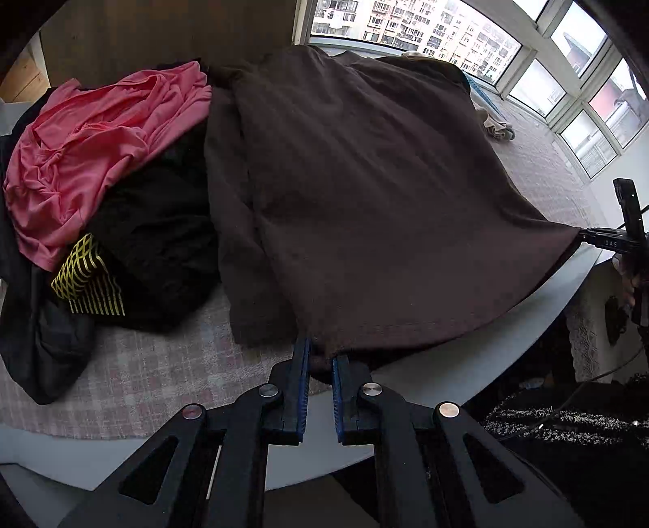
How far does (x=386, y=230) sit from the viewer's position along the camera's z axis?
158 mm

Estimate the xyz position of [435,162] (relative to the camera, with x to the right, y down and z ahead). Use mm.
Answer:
(99, -98, 183)

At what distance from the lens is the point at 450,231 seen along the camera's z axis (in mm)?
170

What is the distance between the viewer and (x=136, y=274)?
151mm

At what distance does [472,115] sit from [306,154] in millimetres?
194

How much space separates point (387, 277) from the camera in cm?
14.5

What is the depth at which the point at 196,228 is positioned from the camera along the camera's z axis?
18.4cm

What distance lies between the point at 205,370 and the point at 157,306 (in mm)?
64

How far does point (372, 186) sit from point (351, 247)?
0.163 ft

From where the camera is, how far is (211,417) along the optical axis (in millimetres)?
64

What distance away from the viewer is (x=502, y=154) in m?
0.373

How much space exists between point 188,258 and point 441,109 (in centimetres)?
27.1

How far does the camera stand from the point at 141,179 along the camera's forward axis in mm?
177

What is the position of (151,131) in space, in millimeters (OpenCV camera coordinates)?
(-174, -146, 177)

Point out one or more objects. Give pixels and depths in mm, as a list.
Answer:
- dark brown garment [365,195]: 160 mm
